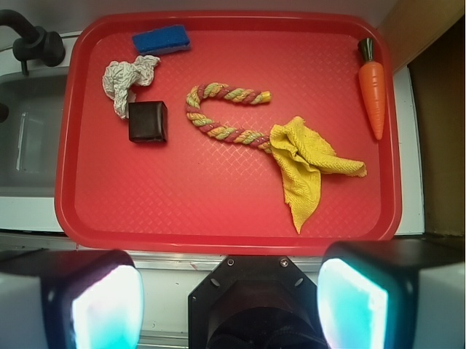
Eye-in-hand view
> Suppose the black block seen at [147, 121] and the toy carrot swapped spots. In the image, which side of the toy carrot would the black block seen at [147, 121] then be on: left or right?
Right.
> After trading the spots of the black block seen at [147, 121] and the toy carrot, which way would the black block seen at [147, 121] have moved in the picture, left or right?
Right.
